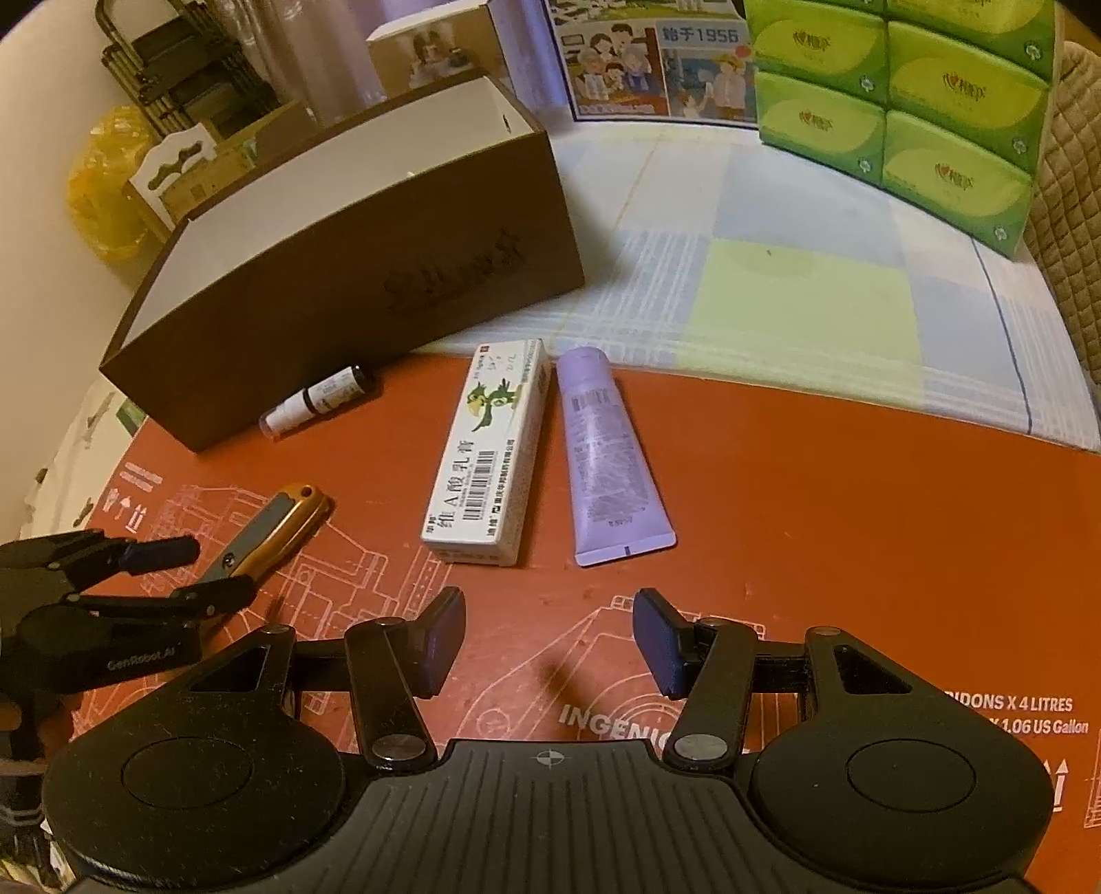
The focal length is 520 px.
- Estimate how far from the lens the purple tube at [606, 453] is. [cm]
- The camera is 24.2 cm from the purple tube at [606, 453].
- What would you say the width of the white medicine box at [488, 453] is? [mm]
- I'd put it at 45 mm.
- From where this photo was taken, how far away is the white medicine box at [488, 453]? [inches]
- Looks like 9.7 in.
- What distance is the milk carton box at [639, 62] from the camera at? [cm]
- About 39.7 cm.
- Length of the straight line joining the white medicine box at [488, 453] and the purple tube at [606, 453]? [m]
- Estimated: 0.056 m.
